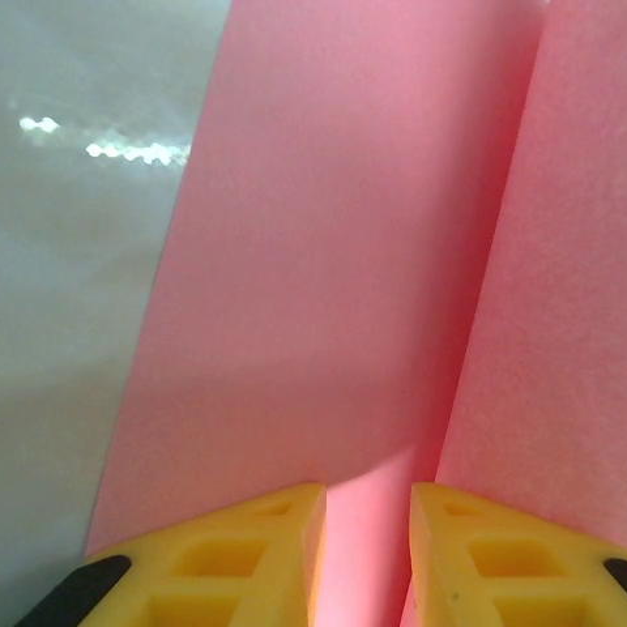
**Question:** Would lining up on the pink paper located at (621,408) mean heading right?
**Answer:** Yes.

